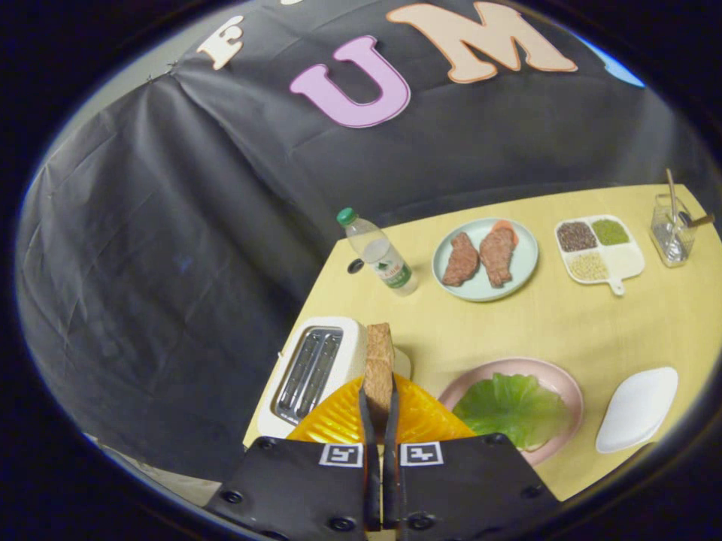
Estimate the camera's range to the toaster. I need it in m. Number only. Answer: 0.274
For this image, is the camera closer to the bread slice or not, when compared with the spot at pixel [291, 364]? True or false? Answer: True
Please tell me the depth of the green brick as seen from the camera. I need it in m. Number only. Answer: Green brick not found
